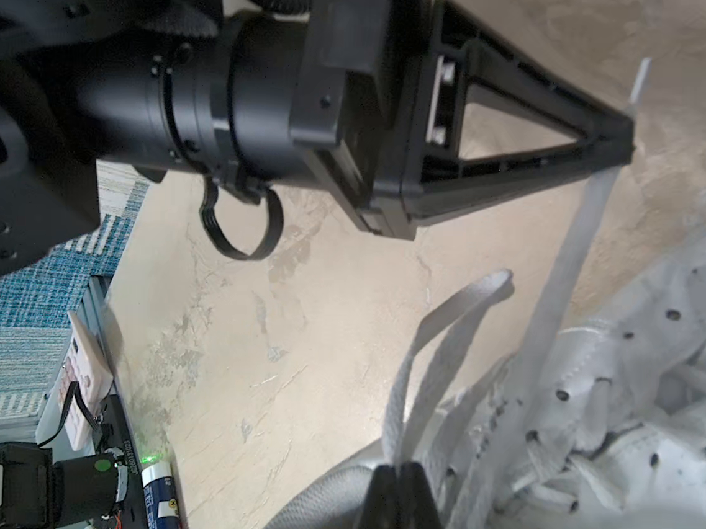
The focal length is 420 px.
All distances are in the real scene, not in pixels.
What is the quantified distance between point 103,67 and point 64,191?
0.135 feet

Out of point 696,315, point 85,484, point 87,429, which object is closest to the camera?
point 696,315

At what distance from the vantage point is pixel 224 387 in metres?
0.41

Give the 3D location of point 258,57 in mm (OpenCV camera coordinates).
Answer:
(-30, -63, 139)

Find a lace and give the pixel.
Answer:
(575, 237)

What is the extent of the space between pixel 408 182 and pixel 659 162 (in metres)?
0.14

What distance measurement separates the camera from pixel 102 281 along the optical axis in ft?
2.34

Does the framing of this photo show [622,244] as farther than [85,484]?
No

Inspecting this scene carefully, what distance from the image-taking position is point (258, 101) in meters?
0.14

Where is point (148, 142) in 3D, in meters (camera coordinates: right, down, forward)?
(-0.069, -0.040, 0.152)

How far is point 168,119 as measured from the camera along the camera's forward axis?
14.6cm

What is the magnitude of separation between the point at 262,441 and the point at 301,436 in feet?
0.17

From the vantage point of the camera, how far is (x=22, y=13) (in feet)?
0.39

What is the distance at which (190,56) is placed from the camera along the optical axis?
0.470 feet

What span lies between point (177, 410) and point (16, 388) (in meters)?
0.48

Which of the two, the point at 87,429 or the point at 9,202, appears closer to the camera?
the point at 9,202

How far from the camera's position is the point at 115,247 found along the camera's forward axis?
0.70 meters

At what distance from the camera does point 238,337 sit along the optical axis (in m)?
0.41
